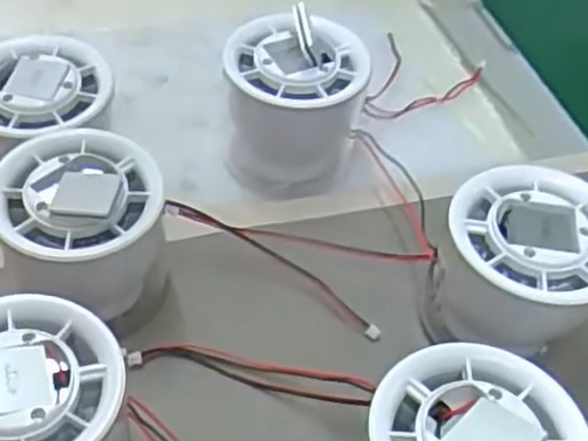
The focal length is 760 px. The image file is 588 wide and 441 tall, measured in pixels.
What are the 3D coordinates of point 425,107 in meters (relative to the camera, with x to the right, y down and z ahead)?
(0.061, -0.053, 0.372)

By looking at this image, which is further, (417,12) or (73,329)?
(417,12)

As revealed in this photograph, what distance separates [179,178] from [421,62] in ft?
0.46

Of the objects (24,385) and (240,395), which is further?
(240,395)

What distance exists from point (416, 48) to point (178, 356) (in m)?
0.21

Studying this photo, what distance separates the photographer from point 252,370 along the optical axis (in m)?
0.26

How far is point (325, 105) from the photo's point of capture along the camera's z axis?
0.29 meters

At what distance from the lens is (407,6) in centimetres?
42.3

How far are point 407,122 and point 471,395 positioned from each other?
0.587 feet

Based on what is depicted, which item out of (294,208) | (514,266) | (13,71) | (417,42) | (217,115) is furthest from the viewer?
(417,42)

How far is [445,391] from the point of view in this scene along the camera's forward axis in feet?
0.69

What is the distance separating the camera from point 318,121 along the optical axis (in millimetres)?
292

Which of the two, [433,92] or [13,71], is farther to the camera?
[433,92]

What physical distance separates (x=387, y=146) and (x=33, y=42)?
0.16 m

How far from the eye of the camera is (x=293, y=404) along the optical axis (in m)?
0.26

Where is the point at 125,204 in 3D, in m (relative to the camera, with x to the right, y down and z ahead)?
(-0.056, -0.005, 0.246)

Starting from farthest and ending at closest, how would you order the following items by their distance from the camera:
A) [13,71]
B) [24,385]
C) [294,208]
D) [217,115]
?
[217,115]
[294,208]
[13,71]
[24,385]

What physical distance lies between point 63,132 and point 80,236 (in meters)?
0.04

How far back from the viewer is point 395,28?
1.352ft

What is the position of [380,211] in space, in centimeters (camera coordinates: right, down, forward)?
(3.6, -0.3, 32.7)

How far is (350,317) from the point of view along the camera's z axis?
0.28 m

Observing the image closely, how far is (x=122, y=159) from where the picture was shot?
25.7 cm

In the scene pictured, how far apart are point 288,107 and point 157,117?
0.295 ft
